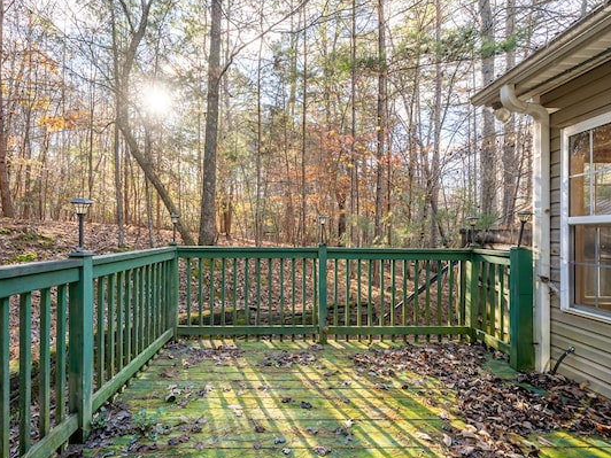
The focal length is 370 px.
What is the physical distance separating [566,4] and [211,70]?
6.14m

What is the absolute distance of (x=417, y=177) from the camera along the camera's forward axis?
9.59m

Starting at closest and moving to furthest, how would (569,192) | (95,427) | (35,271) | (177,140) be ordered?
1. (35,271)
2. (95,427)
3. (569,192)
4. (177,140)

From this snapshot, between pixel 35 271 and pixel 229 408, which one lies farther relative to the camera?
pixel 229 408

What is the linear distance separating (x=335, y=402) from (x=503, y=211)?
735 cm

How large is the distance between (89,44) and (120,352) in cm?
699

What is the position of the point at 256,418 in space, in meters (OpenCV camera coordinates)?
(-0.32, 1.23, 2.37)

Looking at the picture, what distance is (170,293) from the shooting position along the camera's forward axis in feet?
12.7

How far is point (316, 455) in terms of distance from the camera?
200cm

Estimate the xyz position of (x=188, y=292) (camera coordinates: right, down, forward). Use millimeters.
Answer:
(-1314, 708, 4038)

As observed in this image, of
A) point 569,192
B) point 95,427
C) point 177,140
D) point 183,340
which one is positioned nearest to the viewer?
point 95,427

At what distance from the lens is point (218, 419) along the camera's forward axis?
2333 mm

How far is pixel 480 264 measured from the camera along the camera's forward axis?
4.10 m

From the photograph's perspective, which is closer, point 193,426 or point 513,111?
point 193,426

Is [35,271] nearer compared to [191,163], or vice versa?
[35,271]

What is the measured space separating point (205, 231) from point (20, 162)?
728cm

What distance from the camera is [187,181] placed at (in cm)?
1360

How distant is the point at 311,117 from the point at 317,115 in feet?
0.64

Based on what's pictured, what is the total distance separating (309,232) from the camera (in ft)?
43.2

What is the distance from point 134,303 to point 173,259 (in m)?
1.08

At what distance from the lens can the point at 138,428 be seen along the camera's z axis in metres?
2.16

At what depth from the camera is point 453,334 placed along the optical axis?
4177 millimetres

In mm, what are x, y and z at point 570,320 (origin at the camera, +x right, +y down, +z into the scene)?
(2162, 755, 3168)
